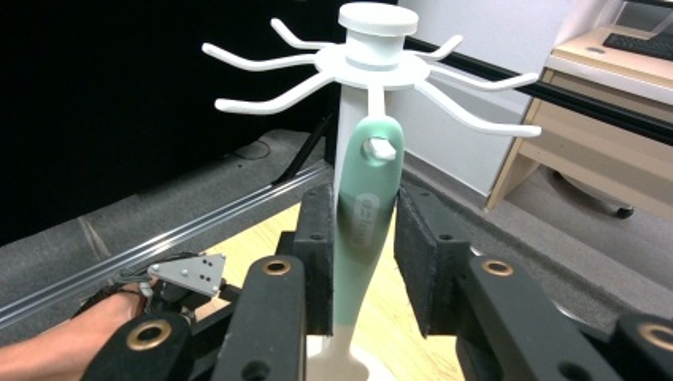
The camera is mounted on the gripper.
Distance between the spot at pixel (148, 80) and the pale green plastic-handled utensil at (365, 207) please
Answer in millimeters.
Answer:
1356 millimeters.
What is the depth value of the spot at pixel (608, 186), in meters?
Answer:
1.216 meters.
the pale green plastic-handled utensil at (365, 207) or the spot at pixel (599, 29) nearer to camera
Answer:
The pale green plastic-handled utensil at (365, 207).
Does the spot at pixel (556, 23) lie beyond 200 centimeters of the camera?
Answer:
No.
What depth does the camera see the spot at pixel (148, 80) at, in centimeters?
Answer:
121.4 centimeters.
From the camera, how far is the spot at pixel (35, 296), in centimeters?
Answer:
118.9 centimeters.
